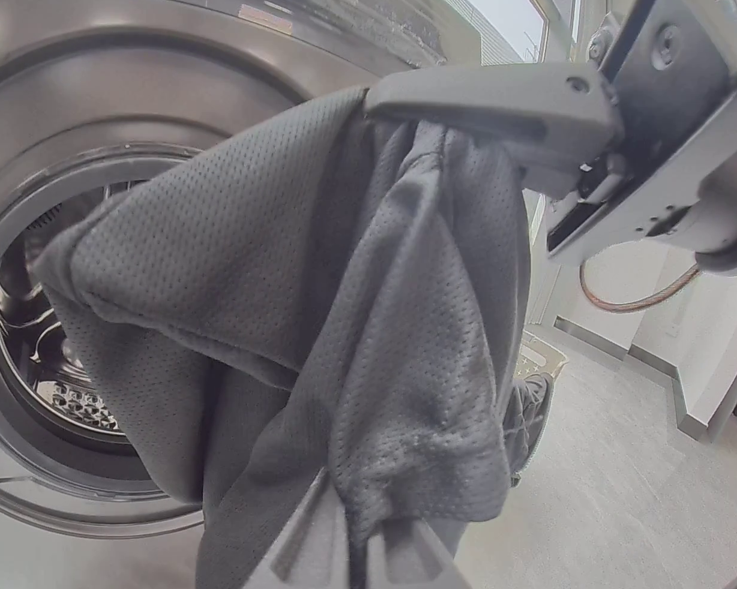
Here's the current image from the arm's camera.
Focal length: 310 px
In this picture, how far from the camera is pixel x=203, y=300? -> roughly 7.0 centimeters
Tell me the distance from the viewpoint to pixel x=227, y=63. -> roughly 16.0 centimeters
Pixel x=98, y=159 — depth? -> roughly 13.6 centimeters
